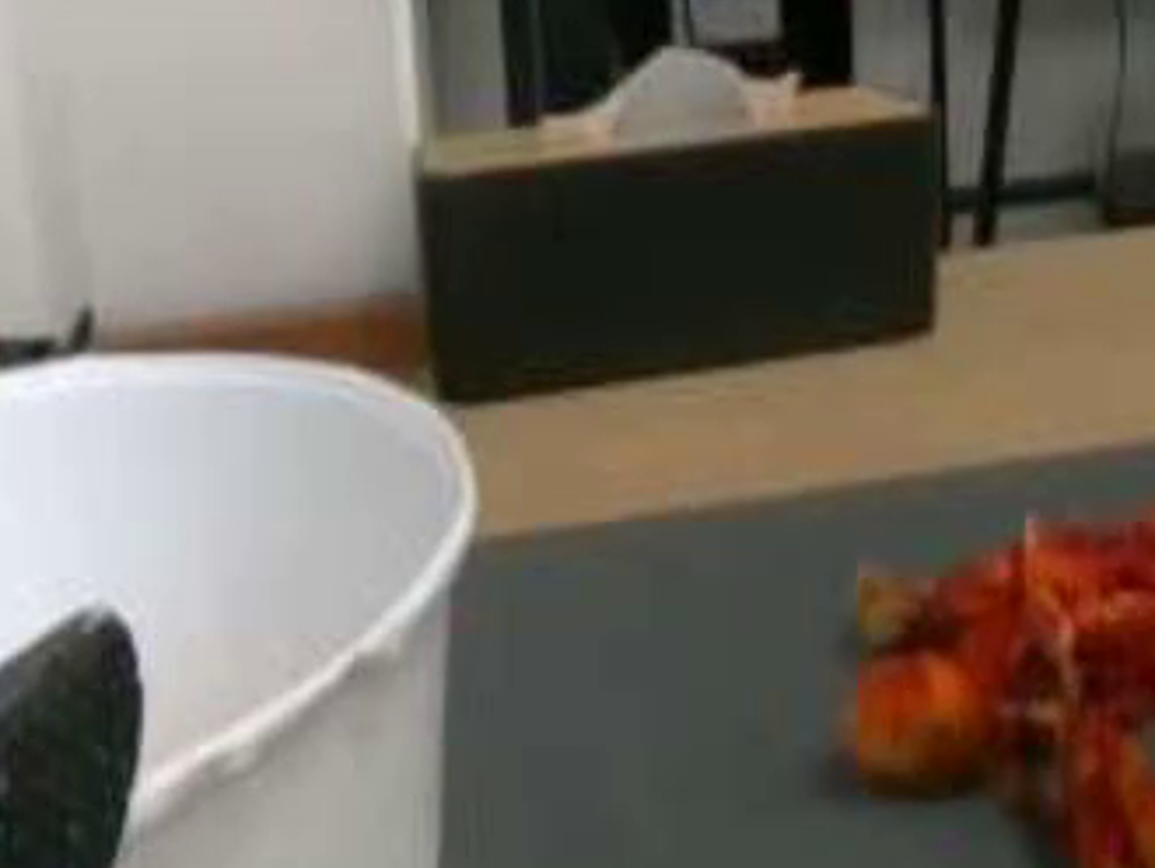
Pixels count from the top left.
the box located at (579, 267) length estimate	0.23 m
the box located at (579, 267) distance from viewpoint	0.74 m
